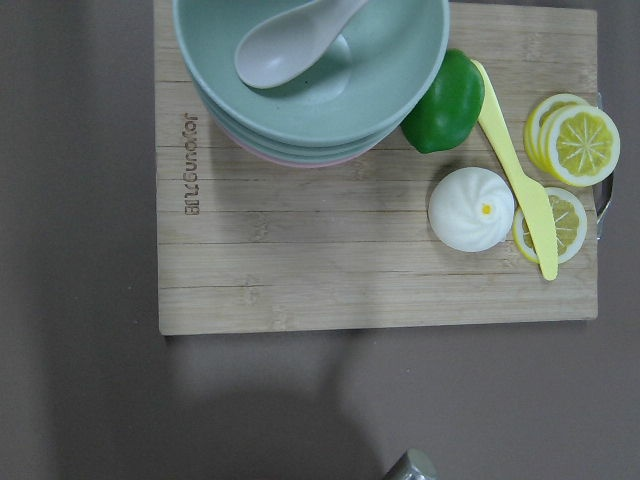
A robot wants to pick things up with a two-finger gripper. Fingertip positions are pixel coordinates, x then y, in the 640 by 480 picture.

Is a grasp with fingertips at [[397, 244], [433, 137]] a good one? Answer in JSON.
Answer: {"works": false, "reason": "misses"}

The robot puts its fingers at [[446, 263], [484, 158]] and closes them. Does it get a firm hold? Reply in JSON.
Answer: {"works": true}

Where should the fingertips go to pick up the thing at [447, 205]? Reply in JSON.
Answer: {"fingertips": [[460, 155], [468, 266]]}

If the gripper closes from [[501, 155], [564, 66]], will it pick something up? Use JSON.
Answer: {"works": false, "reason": "slips"}

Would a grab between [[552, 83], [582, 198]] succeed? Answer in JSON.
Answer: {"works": true}

